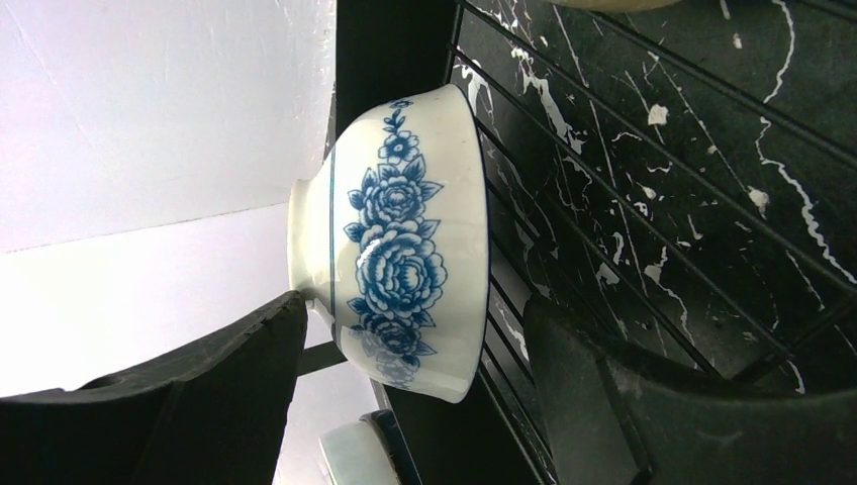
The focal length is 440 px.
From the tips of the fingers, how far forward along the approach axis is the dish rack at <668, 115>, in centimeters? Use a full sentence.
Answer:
For the fingertips to be even with the dish rack at <668, 115>, the arm must advance 2.7 centimeters.
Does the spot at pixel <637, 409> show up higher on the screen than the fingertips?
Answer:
No.
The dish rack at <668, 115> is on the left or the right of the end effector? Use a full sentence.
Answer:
To reach the dish rack at <668, 115>, the hand has to go right.
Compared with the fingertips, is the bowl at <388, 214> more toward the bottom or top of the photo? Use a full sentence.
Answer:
The bowl at <388, 214> is nearer the top of the photo than the fingertips.
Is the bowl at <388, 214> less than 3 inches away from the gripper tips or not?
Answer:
Yes
